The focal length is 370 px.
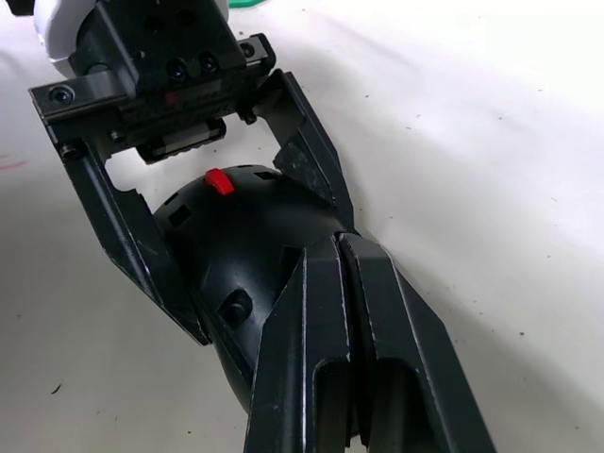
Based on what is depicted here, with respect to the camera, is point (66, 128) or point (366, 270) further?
point (66, 128)

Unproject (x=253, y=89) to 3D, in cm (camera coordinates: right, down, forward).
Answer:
(-1.8, -5.2, 14.3)

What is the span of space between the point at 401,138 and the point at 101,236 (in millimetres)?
143

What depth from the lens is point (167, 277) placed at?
107 mm

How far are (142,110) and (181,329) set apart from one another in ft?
0.236

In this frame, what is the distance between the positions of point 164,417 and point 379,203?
0.363ft

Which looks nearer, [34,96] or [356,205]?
[34,96]

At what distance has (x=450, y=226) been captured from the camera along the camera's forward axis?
151 millimetres

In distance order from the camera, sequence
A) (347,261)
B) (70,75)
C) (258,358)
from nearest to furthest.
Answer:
(258,358)
(347,261)
(70,75)

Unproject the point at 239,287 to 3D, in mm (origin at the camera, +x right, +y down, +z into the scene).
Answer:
(-17, 18, 107)

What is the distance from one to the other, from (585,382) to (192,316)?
120 millimetres

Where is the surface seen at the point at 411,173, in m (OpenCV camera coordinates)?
(0.051, -0.024, 0.170)

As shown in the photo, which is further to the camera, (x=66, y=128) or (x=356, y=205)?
(x=356, y=205)

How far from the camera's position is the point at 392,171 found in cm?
17.1

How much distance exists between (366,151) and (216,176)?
8.1 cm

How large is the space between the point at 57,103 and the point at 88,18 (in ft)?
0.101

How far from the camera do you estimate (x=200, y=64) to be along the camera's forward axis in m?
0.116

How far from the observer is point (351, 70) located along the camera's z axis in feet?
0.757

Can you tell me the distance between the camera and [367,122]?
0.644ft

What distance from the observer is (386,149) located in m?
0.182

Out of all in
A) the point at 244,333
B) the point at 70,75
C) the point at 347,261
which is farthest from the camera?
the point at 70,75

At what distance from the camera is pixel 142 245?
106mm

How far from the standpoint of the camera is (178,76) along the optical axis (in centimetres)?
11.2
